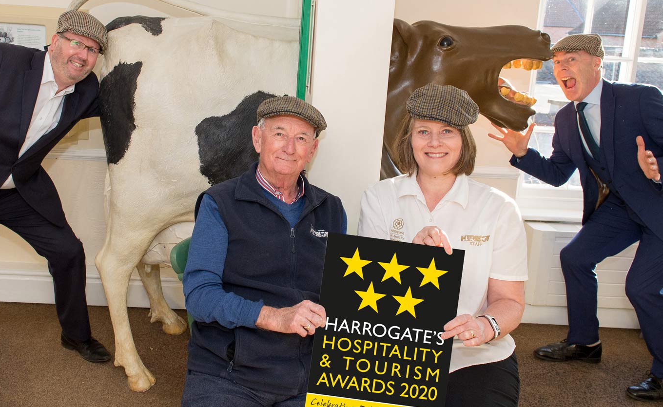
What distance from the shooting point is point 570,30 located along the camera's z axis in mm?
3723

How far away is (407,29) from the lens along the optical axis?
2344 mm

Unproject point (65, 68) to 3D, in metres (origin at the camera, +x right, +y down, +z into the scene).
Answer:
(-0.98, -0.50, 2.20)

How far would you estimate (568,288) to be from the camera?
308cm

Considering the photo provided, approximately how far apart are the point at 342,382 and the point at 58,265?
5.41 feet

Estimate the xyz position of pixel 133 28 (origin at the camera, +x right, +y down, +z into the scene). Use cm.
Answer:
(-80, -71, 244)

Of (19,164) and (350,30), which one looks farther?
(19,164)

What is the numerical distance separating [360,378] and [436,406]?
0.61 feet

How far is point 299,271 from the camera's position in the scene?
5.34 ft

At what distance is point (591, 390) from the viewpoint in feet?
9.53

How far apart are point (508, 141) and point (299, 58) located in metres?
0.94

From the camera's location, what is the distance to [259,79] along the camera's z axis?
2481mm

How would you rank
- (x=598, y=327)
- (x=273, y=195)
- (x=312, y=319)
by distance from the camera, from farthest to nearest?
(x=598, y=327) > (x=273, y=195) > (x=312, y=319)

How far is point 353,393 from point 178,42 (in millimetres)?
1603

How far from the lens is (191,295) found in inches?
60.2

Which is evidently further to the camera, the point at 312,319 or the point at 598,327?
the point at 598,327

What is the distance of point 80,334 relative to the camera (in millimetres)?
2745

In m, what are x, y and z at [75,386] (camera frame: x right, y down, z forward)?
(-1.09, 0.78, 2.55)

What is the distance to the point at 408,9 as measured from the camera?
130 inches

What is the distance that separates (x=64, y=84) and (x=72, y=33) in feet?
0.72

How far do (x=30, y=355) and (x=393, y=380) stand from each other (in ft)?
6.75

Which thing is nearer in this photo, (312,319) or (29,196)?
(312,319)

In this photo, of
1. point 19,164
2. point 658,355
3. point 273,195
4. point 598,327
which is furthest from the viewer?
point 598,327
